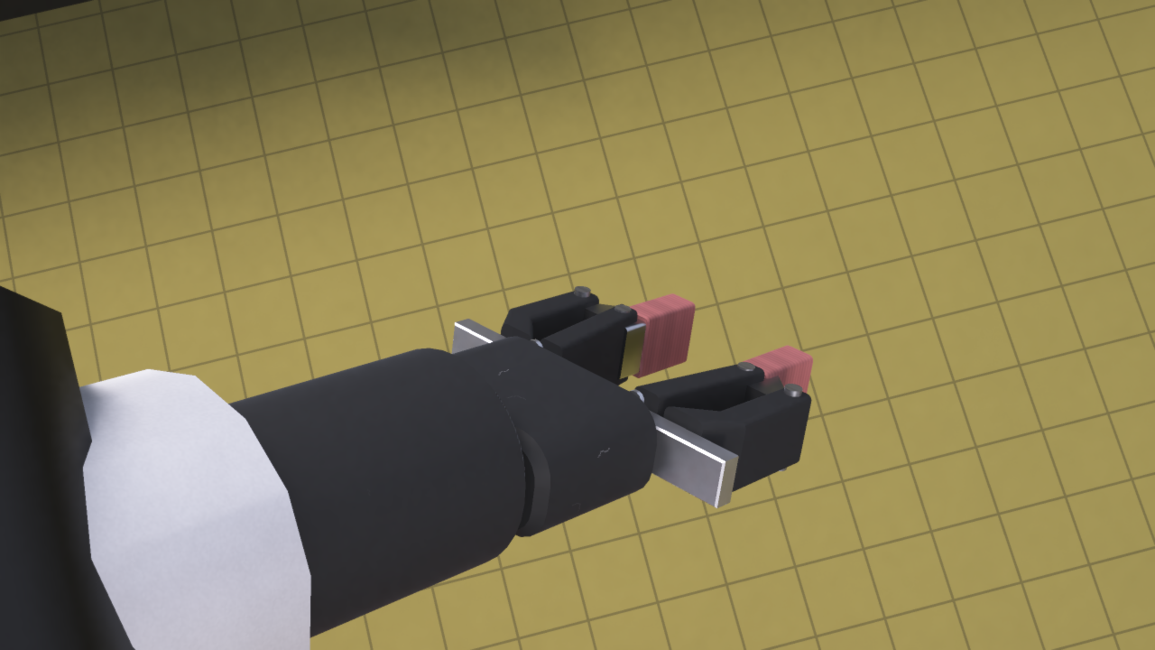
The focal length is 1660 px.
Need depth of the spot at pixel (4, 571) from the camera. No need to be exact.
about 26 cm
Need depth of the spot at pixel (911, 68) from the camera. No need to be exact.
about 69 cm
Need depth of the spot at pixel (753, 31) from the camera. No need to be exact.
about 70 cm
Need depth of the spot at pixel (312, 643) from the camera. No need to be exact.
about 62 cm
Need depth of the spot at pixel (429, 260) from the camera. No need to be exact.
about 67 cm
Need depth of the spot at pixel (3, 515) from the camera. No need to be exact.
about 26 cm
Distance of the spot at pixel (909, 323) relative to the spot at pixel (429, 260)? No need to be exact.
about 19 cm
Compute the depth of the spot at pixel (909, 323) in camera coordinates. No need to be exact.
about 66 cm
